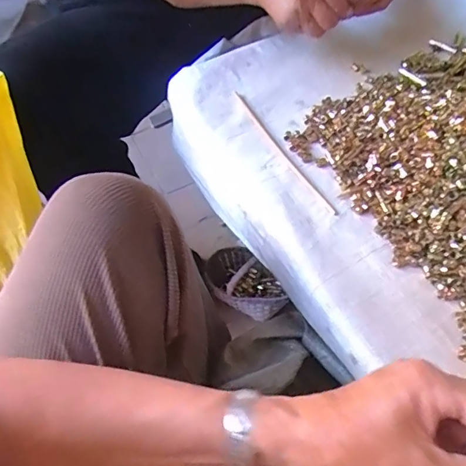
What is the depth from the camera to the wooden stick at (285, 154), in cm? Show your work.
Edges: (234, 93), (335, 215)
Actual span across the view ≈ 18.3 cm
Span in the image = √((335 − 234)² + (215 − 93)²) = 158 px
Focal length ≈ 450 px
Distance from the camera = focal length × actual span ÷ span in the image = 450 × 18.3 ÷ 158 = 52.1 cm
